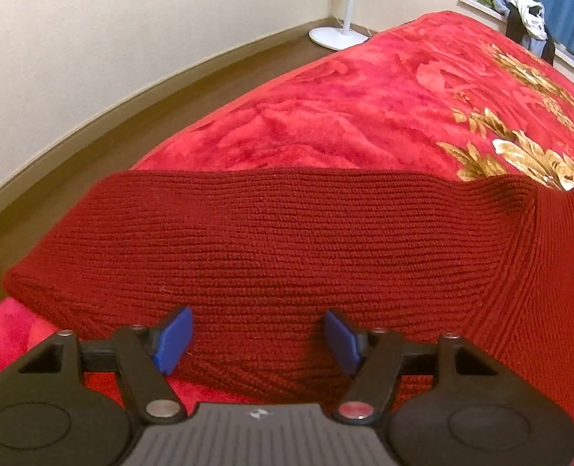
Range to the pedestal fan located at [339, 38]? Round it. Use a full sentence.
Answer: Along the camera's viewing axis, the pedestal fan located at [339, 38] is 1.54m out.
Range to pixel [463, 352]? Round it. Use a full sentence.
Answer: Along the camera's viewing axis, pixel [463, 352] is 0.08m out.
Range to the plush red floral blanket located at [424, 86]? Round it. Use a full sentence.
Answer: Along the camera's viewing axis, the plush red floral blanket located at [424, 86] is 0.38m out.
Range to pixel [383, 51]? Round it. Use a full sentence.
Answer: Along the camera's viewing axis, pixel [383, 51] is 0.45m out.
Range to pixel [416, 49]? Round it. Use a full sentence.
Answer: Along the camera's viewing axis, pixel [416, 49] is 0.48m out.
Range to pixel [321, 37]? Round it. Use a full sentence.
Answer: Along the camera's viewing axis, pixel [321, 37] is 1.54m out.
